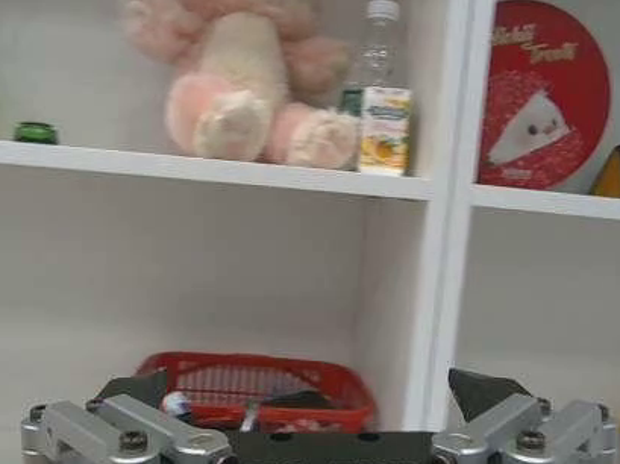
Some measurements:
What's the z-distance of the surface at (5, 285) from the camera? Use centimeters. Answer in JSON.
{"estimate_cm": 70.1}
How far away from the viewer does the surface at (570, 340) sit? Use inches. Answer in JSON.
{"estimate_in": 31.3}
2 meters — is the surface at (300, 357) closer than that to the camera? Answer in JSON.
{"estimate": true}
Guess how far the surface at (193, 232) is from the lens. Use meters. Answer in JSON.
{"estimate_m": 0.724}
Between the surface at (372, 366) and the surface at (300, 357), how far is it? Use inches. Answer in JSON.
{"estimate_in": 5.2}
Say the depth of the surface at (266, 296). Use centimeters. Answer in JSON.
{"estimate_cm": 74.2}
